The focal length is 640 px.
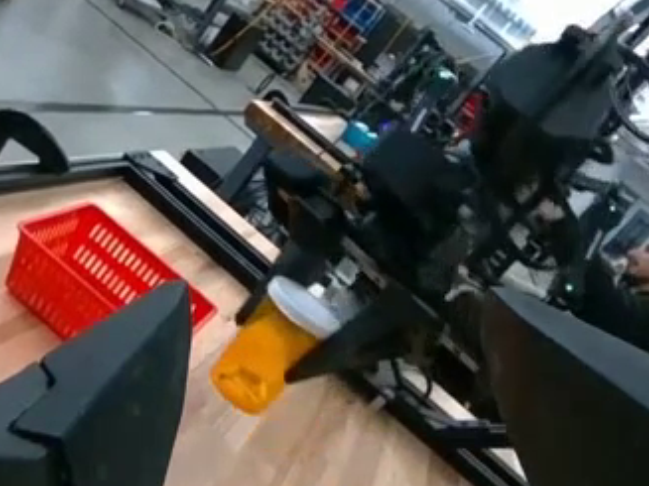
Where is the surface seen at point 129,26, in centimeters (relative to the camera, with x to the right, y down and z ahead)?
(-147.3, -163.7, 470.4)

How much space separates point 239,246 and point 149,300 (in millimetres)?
740

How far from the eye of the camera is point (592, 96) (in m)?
0.34

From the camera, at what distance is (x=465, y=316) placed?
0.33 metres

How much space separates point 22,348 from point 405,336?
0.28 meters

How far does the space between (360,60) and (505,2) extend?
1140 millimetres

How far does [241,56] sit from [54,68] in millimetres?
1788

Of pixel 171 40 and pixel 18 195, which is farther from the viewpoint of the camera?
pixel 171 40

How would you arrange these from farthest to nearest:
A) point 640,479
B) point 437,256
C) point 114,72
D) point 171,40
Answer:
point 171,40, point 114,72, point 437,256, point 640,479

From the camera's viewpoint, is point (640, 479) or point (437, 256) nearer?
point (640, 479)

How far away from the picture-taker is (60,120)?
2993 millimetres

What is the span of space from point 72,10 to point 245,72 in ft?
4.54

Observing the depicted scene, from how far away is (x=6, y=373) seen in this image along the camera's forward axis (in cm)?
42.5

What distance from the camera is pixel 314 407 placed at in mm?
663

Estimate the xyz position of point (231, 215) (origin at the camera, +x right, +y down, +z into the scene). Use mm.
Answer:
(-133, -40, 908)

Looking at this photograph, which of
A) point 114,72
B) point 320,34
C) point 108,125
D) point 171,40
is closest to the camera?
point 108,125

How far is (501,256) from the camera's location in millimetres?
392

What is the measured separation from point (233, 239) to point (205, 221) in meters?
0.04

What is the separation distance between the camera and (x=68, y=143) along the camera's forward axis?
2830 mm

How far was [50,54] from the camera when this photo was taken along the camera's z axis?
3.58 metres

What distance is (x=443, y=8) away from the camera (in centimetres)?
473.7

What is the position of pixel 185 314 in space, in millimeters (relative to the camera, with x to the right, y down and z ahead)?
(-22, 11, 101)

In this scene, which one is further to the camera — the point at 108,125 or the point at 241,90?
the point at 241,90
